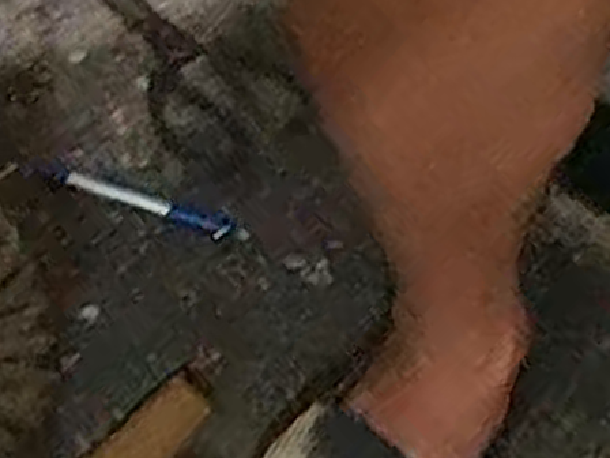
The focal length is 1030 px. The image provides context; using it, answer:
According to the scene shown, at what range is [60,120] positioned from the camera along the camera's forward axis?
670 mm

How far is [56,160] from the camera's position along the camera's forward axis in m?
0.651

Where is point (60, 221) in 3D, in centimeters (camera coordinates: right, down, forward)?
(-15.1, -0.4, 62.4)

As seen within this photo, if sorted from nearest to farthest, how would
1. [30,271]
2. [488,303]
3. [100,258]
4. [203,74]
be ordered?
1. [488,303]
2. [30,271]
3. [100,258]
4. [203,74]

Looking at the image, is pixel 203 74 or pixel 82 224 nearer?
pixel 82 224

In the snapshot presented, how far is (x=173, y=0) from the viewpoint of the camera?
0.749 m

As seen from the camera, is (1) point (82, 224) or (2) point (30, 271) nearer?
(2) point (30, 271)

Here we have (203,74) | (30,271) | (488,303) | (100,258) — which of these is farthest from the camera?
(203,74)

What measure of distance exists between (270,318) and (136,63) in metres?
0.215

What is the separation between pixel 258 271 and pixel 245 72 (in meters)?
0.157

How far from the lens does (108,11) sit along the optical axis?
732 mm

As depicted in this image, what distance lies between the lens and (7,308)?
0.518 m

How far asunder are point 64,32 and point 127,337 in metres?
0.247

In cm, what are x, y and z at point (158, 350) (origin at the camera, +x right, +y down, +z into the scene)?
(-8.5, 7.0, 59.4)

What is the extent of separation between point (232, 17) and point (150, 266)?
0.222 meters

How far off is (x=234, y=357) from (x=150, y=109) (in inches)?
7.33

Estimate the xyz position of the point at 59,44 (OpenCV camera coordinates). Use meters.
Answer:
(-0.174, -0.130, 0.707)

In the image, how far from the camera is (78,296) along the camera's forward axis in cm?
59.6

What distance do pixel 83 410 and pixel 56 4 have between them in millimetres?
314

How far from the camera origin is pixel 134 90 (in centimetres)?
69.3

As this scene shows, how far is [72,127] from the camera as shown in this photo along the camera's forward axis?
66.9 cm

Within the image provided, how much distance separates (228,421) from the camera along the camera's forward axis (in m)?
0.583

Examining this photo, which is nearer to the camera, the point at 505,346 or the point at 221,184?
the point at 505,346
